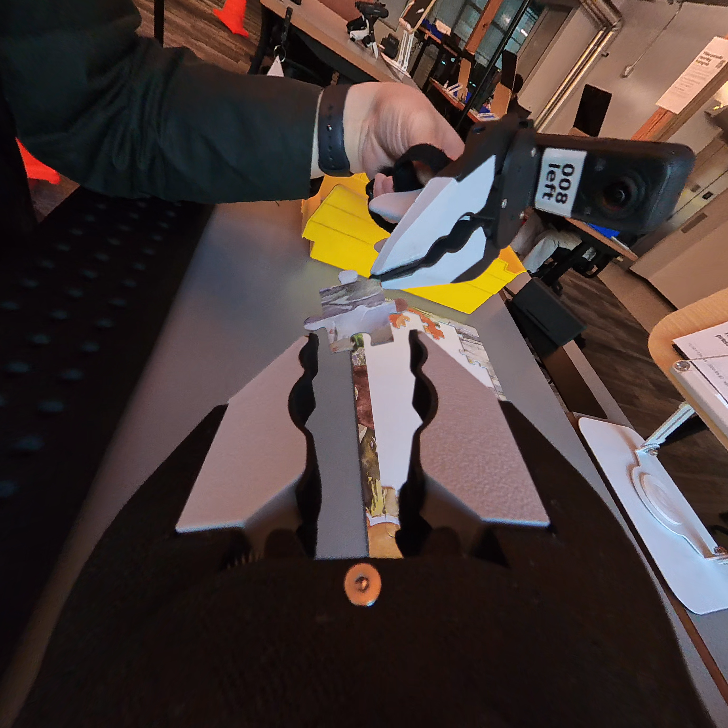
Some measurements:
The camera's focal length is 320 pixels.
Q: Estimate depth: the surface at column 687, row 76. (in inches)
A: ~95.9 inches.
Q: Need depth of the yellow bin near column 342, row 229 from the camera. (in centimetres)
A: ~37.0 centimetres.
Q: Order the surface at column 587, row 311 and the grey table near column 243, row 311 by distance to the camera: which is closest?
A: The grey table near column 243, row 311.
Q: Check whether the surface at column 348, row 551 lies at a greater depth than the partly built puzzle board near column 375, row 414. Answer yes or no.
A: No.
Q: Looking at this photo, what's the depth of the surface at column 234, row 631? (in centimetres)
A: ~4.6 centimetres.
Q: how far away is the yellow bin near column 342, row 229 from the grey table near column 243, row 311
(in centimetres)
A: ~15.5 centimetres.
